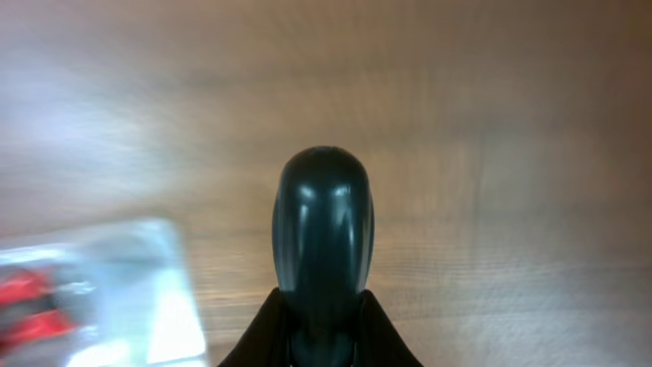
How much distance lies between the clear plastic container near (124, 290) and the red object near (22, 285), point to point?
5.3cm

